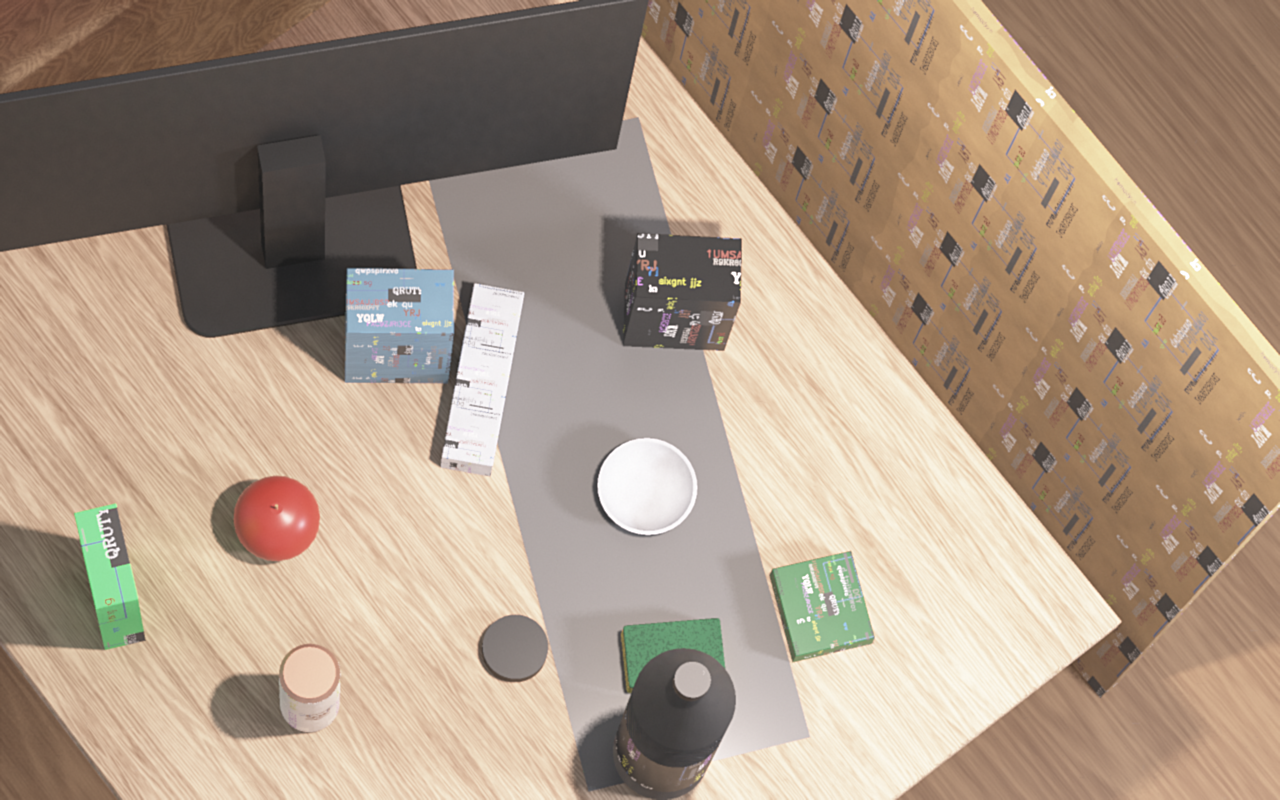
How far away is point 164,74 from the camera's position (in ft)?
10.71

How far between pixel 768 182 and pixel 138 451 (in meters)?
0.90

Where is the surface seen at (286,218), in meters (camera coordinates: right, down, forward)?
(-0.315, -0.162, 3.588)

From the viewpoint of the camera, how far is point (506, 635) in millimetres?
3631

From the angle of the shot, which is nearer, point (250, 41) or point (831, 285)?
point (831, 285)

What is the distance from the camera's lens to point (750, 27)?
4027mm

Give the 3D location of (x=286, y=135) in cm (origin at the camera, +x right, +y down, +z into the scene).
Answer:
(-30.3, -22.7, 345.9)

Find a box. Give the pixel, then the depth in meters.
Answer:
(482, 380), 3.672 meters

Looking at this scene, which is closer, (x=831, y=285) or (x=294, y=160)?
(x=294, y=160)

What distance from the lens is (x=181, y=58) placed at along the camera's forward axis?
4.06 m

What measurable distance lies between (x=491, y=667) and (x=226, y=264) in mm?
451

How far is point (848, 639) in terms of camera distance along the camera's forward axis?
11.956ft

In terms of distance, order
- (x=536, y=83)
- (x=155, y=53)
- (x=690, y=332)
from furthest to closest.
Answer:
(x=155, y=53) → (x=690, y=332) → (x=536, y=83)

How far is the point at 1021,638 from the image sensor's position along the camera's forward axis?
368.6 centimetres

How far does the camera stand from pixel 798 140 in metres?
4.12

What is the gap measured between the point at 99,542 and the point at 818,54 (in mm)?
897

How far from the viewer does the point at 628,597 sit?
3.67 metres

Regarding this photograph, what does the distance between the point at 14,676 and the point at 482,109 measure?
3.772 feet
